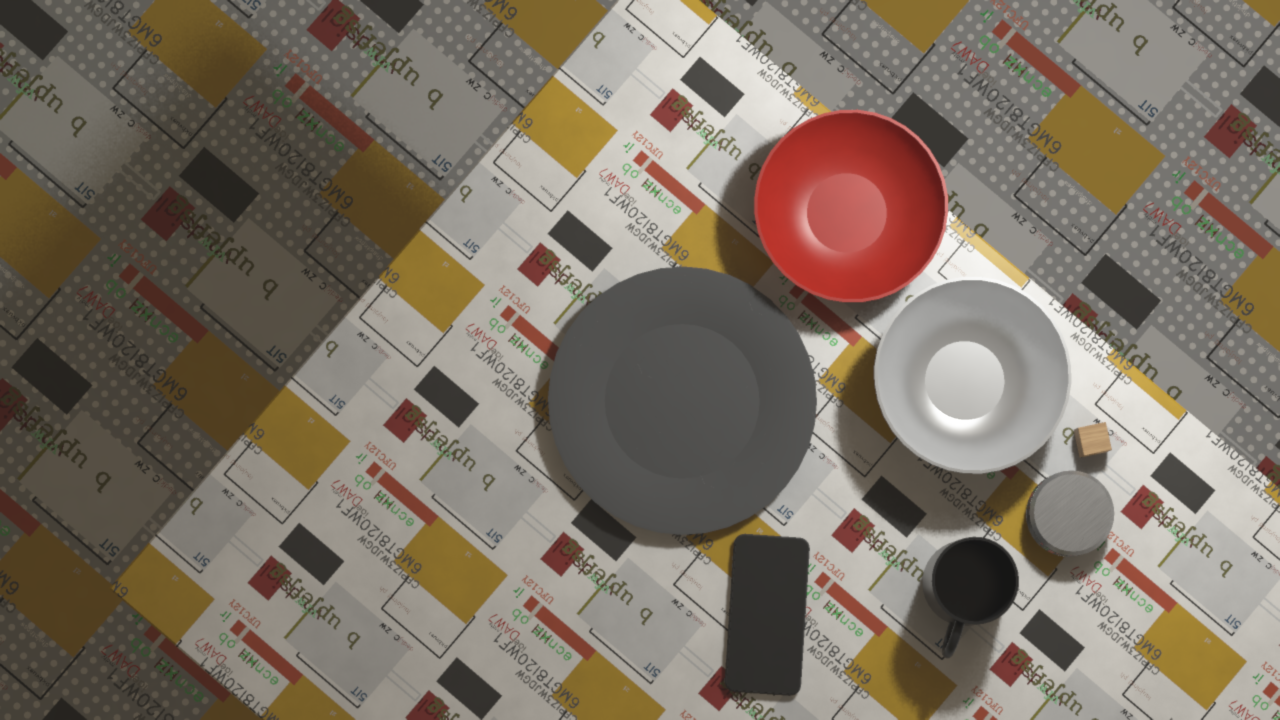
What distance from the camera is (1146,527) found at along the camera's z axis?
3552mm

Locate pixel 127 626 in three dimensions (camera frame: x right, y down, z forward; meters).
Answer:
(-0.612, 0.318, 4.213)

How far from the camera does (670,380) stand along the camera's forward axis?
3.548 metres

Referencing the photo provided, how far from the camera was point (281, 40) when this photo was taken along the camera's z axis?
4284 mm

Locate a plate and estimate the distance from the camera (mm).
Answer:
[682, 400], 3546 mm

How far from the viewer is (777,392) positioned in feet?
11.628

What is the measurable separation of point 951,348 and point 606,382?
350mm

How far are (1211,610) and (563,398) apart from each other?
685 mm

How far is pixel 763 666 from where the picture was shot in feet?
11.547

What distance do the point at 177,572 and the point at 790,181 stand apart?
2.392ft

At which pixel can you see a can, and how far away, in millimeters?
[1070,513], 3516 millimeters

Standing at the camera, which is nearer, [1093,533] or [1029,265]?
[1093,533]

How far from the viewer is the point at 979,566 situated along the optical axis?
353.9 cm

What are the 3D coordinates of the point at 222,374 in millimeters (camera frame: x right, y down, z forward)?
(-502, 17, 4244)

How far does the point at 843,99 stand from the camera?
4.297 meters

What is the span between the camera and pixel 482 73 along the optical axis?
168.80 inches

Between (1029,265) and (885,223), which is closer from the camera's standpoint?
(885,223)

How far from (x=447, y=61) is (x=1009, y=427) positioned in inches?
41.48
